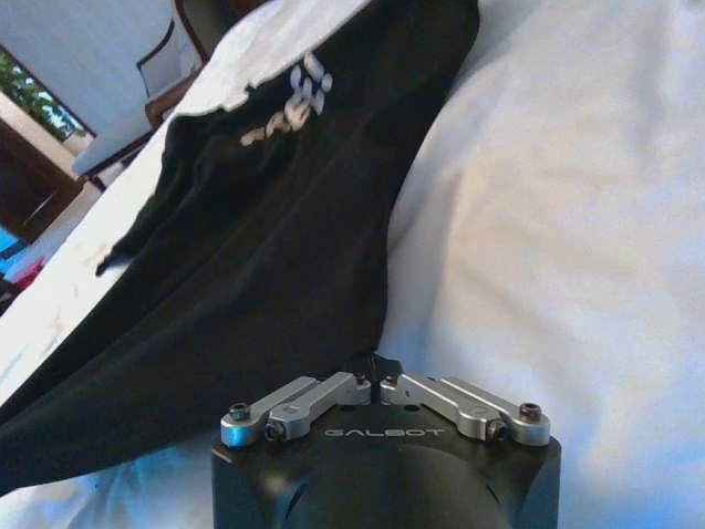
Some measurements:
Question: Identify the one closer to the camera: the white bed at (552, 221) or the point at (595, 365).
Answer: point at (595, 365)

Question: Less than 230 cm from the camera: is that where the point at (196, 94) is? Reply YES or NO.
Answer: YES.

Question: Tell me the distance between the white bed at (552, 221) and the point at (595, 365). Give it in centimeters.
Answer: 8.9

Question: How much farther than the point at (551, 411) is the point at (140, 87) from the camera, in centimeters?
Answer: 366.0

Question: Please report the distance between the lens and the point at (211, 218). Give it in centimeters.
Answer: 43.7

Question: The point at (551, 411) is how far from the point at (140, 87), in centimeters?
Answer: 447.7

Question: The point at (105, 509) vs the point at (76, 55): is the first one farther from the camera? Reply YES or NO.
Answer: NO.

